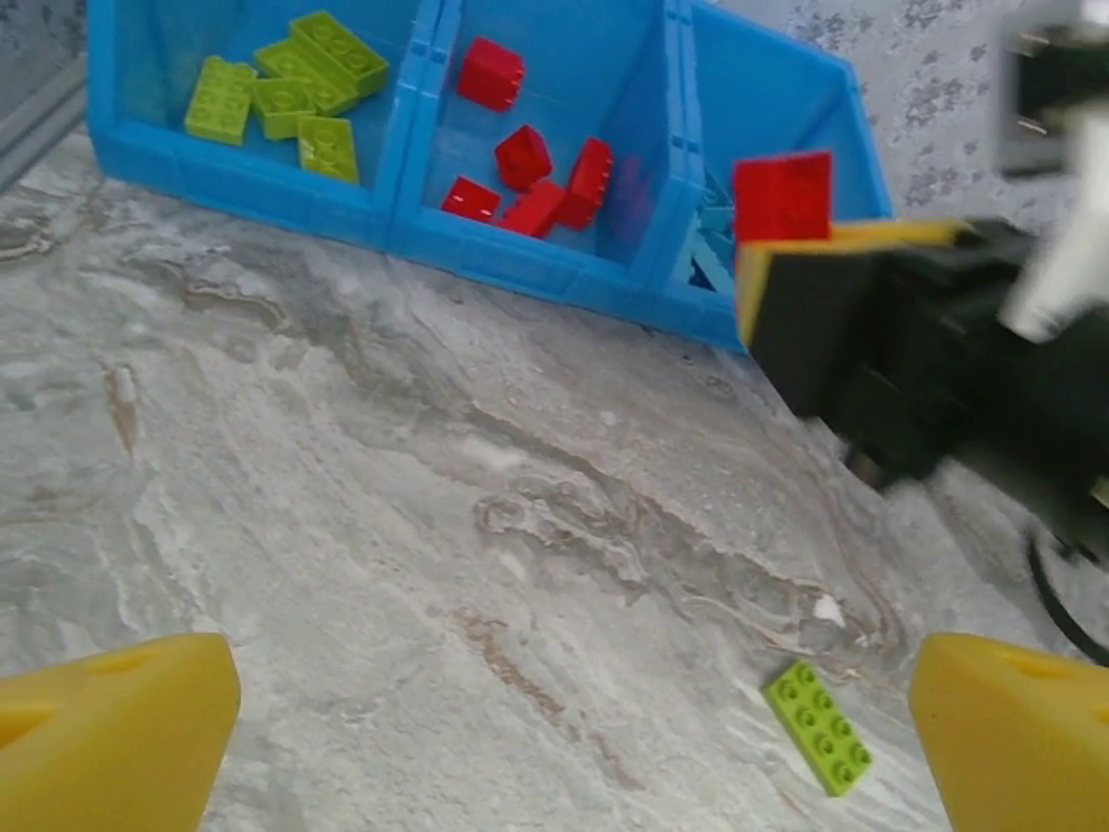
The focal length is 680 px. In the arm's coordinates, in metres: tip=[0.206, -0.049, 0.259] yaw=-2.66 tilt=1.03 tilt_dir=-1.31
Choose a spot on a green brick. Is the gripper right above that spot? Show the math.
Green brick: at (822, 732)
Going straight down, the gripper lands at: (377, 773)
Gap right in the picture: about 0.230 m
Gap up in the picture: about 0.024 m
Picture right, in the arm's axes = (cos(yaw), sin(yaw)) = (cos(-2.66), sin(-2.66)) = (-0.886, -0.463)
Picture up, in the arm's axes = (-sin(yaw), cos(yaw)) = (0.463, -0.886)
Move = gap right * picture right + gap up * picture up = 0.230 * (-0.886, -0.463) + 0.024 * (0.463, -0.886) = (-0.193, -0.128) m
New position = tip + move = (0.206, -0.049) + (-0.193, -0.128) = (0.013, -0.177) m
Length of the move = sqrt((-0.193)^2 + (-0.128)^2) = 0.232 m
Lined up (within 0.02 m)? 0.232 >= 0.02, so no
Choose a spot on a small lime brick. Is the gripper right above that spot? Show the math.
Small lime brick: at (324, 139)
Going straight down, the gripper lands at: (377, 773)
Gap right in the picture: about -0.086 m
Gap up in the picture: about 0.350 m
Picture right, in the arm's axes = (cos(yaw), sin(yaw)) = (cos(-2.66), sin(-2.66)) = (-0.886, -0.463)
Picture up, in the arm's axes = (-sin(yaw), cos(yaw)) = (0.463, -0.886)
Move = gap right * picture right + gap up * picture up = -0.086 * (-0.886, -0.463) + 0.350 * (0.463, -0.886) = (0.238, -0.270) m
New position = tip + move = (0.206, -0.049) + (0.238, -0.270) = (0.444, -0.319) m
Length of the move = sqrt(0.238^2 + (-0.270)^2) = 0.360 m
Lined up (within 0.02 m)? 0.360 >= 0.02, so no
